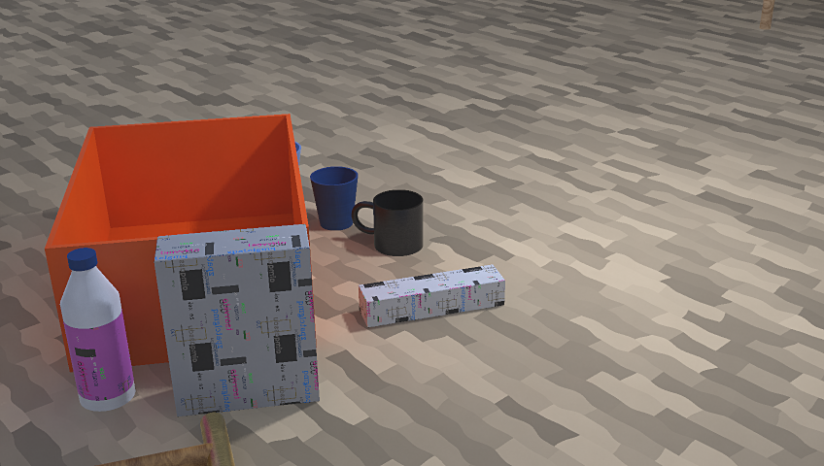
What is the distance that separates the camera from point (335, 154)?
1.79m

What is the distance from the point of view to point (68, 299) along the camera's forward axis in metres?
1.05

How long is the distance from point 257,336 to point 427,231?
1.626ft

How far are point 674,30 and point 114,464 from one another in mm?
1999

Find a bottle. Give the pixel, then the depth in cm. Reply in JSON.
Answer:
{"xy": [96, 335], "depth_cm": 106.3}

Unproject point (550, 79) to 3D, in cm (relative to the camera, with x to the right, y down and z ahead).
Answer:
(31.3, -34.8, 218.4)

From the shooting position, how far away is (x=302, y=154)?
1.79 m

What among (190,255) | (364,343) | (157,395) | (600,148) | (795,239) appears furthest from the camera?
(600,148)

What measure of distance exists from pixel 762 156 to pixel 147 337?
3.797ft

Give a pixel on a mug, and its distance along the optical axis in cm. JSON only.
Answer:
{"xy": [394, 224], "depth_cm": 141.1}

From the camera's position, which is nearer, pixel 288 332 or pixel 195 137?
pixel 288 332

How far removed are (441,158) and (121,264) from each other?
775 mm

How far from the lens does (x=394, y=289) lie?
4.161ft

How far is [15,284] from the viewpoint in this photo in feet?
4.50

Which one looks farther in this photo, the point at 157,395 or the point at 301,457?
the point at 157,395

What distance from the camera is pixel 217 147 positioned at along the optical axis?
1.49m

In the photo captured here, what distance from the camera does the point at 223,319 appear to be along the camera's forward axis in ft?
3.44

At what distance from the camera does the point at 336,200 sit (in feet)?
4.86

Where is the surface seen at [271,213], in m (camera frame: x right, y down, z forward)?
(-0.226, -0.032, 1.557)
